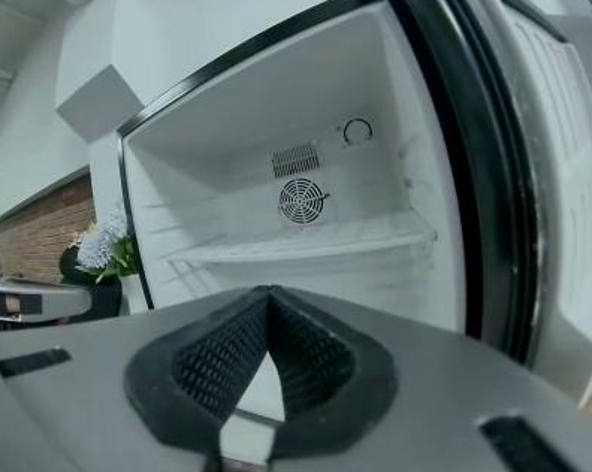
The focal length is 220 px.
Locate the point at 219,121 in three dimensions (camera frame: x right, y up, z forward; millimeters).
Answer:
(-107, 157, 273)

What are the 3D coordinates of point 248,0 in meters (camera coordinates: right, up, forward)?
(-0.118, 0.666, 0.414)

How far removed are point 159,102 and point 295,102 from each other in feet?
0.580

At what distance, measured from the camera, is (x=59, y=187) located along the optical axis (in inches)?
35.68

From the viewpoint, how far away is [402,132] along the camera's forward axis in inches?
8.36

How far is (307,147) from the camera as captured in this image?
368 millimetres

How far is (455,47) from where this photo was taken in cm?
8.8

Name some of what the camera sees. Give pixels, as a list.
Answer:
- fridge door (492,144)

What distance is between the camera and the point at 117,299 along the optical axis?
60.5 centimetres

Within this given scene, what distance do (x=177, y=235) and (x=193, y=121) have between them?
0.191 m

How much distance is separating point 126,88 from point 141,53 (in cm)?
15.8

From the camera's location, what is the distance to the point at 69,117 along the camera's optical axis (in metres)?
0.540

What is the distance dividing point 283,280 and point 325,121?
308mm

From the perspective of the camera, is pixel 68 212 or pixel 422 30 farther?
pixel 68 212

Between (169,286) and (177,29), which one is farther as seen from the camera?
(177,29)

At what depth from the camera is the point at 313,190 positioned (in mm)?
383

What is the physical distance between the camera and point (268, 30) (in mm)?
146

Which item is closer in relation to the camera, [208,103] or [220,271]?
[208,103]
